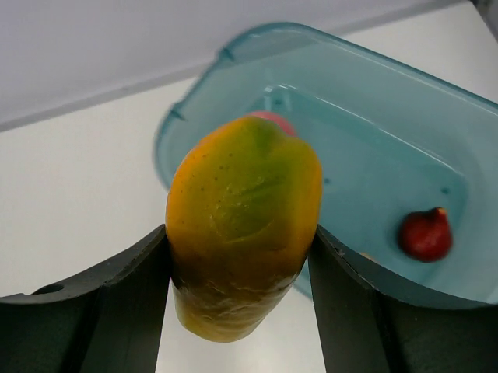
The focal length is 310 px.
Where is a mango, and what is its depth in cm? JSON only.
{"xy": [244, 196], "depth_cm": 10.5}
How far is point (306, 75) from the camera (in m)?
0.399
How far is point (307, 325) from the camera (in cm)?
32.6
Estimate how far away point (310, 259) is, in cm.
13.8
